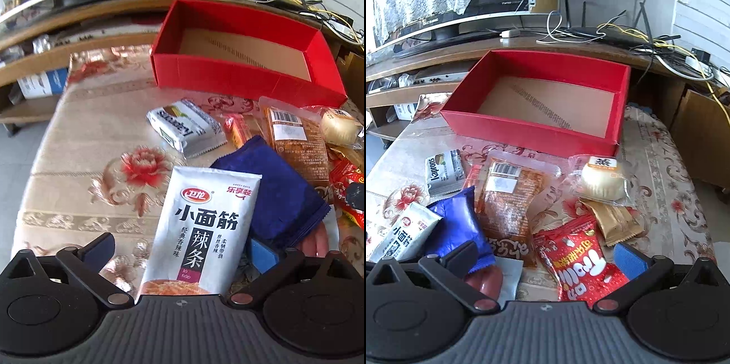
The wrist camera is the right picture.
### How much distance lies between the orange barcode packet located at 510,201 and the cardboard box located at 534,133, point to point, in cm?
11.1cm

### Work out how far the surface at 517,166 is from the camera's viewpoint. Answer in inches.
9.5in

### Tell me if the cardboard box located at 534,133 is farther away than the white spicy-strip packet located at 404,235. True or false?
True

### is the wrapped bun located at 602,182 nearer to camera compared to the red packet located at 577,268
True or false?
False

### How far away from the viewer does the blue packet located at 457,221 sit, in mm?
196mm

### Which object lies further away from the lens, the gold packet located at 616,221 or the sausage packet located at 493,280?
The gold packet

